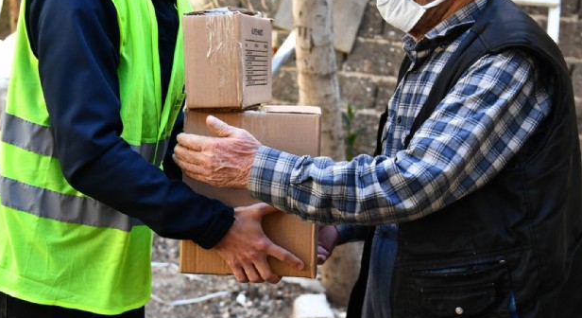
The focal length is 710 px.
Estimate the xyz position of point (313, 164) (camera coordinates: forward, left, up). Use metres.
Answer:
(1.76, -0.06, -0.01)

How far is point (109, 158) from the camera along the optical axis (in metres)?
1.68

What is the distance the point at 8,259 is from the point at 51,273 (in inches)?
5.1

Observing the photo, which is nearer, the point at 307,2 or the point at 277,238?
the point at 277,238

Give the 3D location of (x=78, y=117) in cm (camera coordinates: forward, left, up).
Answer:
(165, 50, 10)

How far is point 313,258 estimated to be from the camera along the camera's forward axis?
1901 millimetres

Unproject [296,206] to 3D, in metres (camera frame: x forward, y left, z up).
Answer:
(1.74, -0.01, -0.12)

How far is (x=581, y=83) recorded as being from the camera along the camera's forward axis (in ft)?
15.5

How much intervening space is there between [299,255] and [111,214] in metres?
0.52

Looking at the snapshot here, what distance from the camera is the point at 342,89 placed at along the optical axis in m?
5.15

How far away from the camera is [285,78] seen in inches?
206

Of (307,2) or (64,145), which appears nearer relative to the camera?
(64,145)

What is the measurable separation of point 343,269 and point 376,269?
1.81m

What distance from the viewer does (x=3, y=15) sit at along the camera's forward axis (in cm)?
658

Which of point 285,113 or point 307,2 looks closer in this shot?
point 285,113

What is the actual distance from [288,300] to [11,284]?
244 cm

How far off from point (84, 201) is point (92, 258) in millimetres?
158

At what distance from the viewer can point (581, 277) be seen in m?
1.94

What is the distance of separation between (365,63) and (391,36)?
270 millimetres

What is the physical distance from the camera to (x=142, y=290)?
2.02 metres

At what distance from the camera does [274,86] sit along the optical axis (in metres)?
5.27
